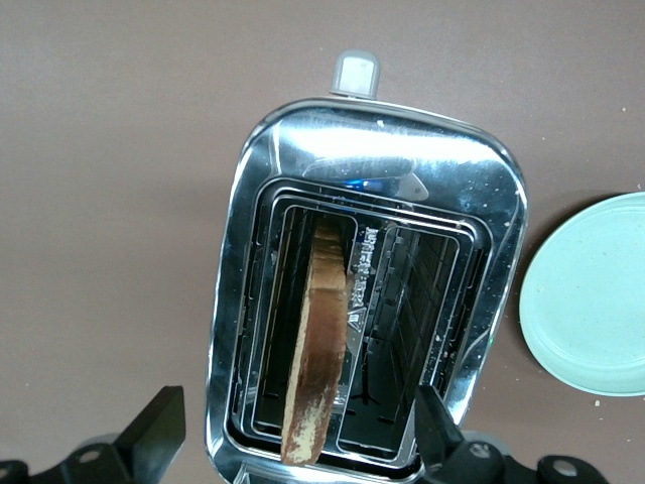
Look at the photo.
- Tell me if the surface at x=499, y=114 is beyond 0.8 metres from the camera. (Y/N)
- N.
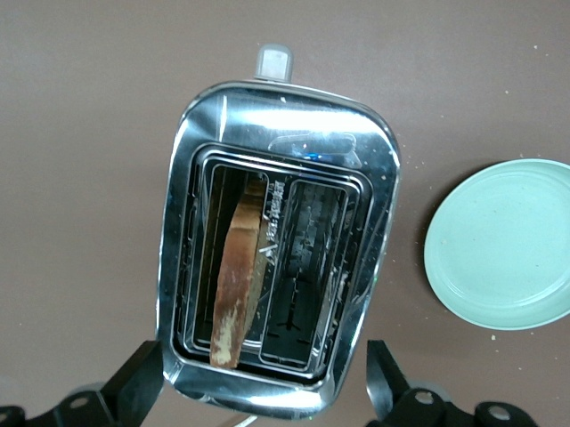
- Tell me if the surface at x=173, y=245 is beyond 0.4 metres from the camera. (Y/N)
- N.
